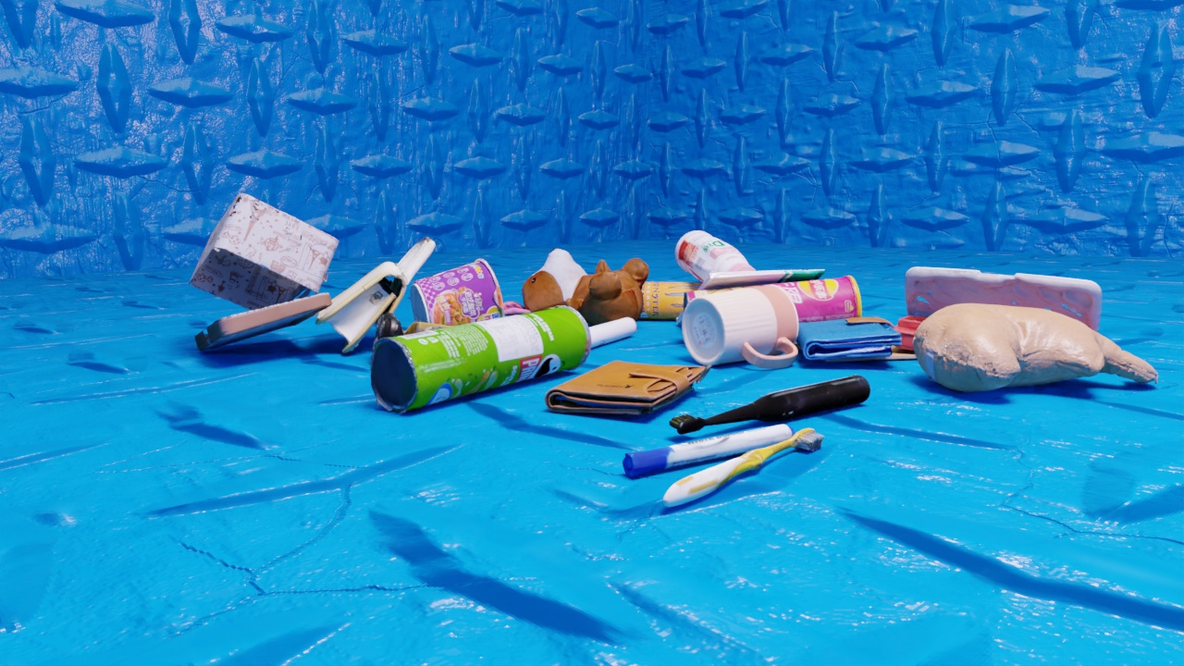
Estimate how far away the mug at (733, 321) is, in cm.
95.2
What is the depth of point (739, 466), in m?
0.563
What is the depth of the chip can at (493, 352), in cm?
83.2
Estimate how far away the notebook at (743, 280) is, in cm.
115.0
